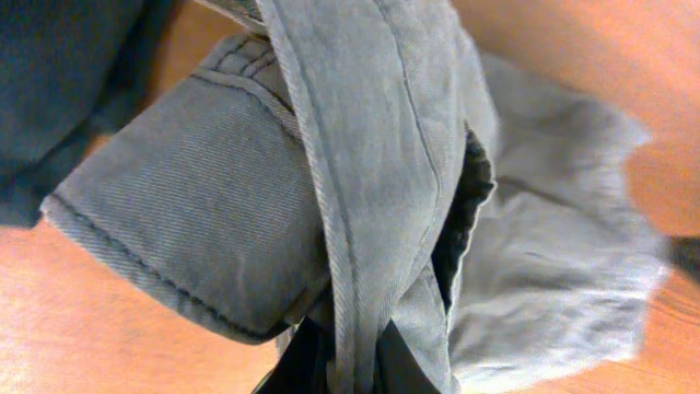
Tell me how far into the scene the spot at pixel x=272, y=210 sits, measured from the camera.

The depth is 9.2 centimeters.

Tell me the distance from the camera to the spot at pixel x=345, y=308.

Its depth is about 7.5 centimeters.

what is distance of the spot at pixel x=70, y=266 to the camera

Roughly 22.8 centimeters.

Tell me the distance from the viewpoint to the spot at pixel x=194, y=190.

It's roughly 8.4 centimeters from the lens.

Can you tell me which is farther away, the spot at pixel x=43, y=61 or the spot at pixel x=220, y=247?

The farther one is the spot at pixel x=43, y=61.

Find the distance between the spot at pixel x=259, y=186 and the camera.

Roughly 9.1 centimeters.

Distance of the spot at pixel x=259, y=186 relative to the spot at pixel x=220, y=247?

Best guess: 1.8 centimeters.

